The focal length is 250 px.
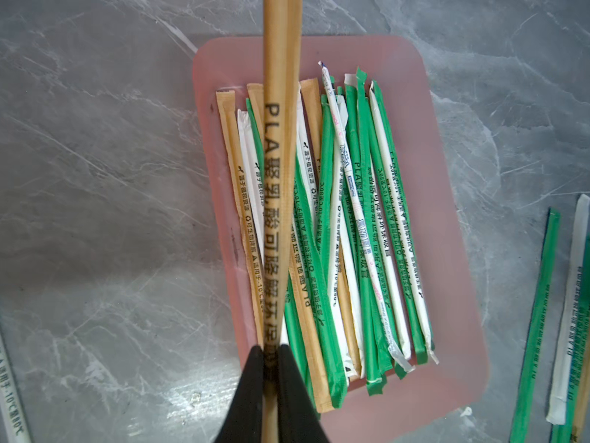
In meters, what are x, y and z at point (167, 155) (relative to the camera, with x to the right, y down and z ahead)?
(-0.099, -0.048, 0.182)

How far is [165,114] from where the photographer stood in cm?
18.4

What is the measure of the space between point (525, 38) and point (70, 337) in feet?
1.76

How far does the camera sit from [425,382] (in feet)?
0.72

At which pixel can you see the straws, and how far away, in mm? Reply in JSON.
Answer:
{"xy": [363, 231], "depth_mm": 202}

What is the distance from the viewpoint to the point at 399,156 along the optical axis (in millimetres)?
245

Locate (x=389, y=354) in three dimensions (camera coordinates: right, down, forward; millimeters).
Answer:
(76, 102, 212)

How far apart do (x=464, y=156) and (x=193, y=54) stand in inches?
10.96

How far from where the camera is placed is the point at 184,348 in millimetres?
175

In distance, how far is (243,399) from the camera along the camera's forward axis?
67 millimetres

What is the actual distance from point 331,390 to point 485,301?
185mm

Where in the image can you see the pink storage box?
(457, 268)

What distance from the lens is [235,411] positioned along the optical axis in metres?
0.06

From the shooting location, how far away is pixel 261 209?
194 millimetres

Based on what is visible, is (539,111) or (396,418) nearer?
(396,418)

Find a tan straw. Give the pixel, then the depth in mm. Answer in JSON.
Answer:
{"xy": [276, 152], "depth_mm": 60}

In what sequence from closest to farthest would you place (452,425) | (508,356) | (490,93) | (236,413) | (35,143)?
(236,413), (35,143), (452,425), (508,356), (490,93)

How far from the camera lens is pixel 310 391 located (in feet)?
0.23

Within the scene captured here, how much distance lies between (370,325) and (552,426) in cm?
24.0

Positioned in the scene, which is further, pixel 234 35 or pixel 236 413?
pixel 234 35
